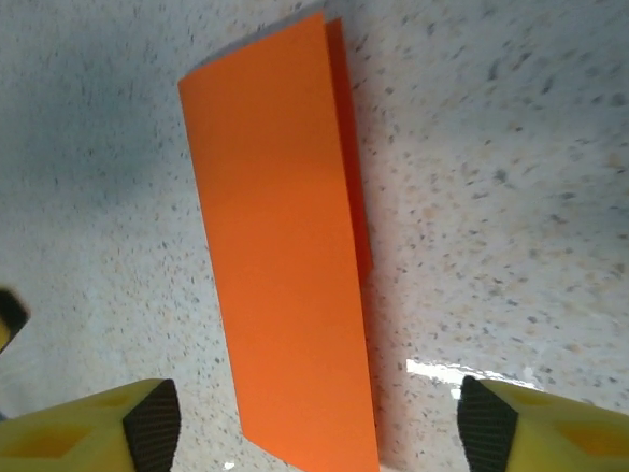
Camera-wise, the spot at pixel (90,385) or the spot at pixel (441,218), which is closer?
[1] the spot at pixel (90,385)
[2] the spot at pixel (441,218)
[2] the spot at pixel (441,218)
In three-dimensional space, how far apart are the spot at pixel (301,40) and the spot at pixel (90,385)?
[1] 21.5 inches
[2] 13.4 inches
[2] 13.4 inches
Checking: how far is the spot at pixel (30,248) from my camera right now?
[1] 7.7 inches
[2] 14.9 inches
[2] 14.9 inches
